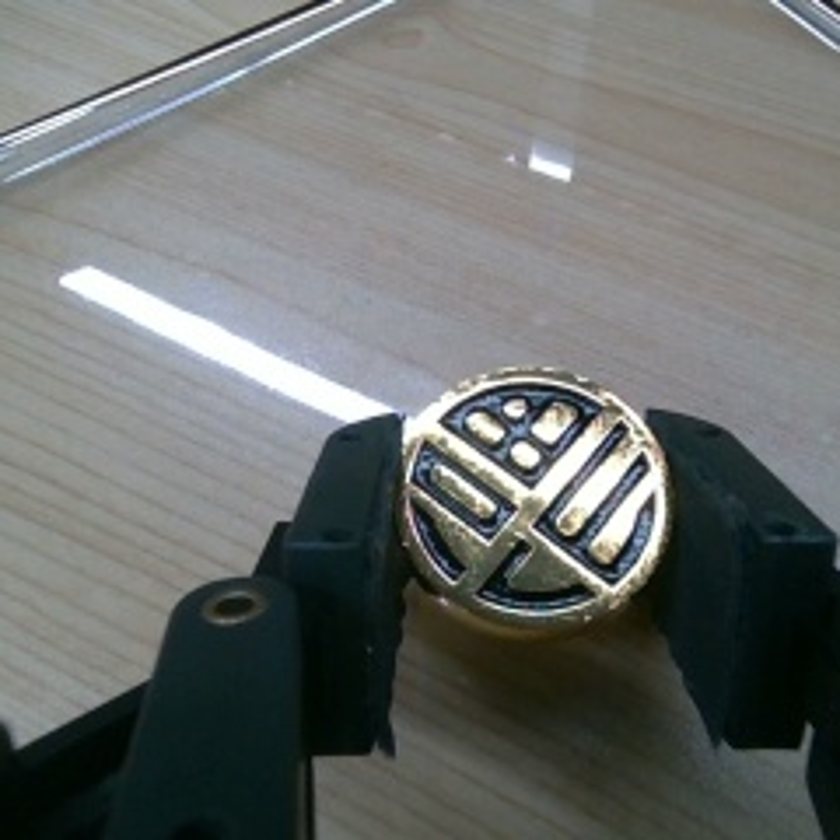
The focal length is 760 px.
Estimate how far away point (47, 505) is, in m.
0.122
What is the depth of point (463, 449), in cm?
9.1
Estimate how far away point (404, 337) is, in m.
0.134
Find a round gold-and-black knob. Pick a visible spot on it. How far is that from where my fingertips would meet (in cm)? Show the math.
Where the fingertips would meet: pixel (517, 464), depth: about 11.2 cm
Round gold-and-black knob: pixel (530, 502), depth: about 8.7 cm
Forward = object depth - fingertip depth = 8.7 - 11.2 = -2.5 cm
Right of the fingertips: about -0.1 cm
Down from the fingertips: about 0.3 cm
Total distance = sqrt(forward^2 + right^2 + down^2) = sqrt((-2.5)^2 + (-0.1)^2 + 0.3^2) = 2.5 cm
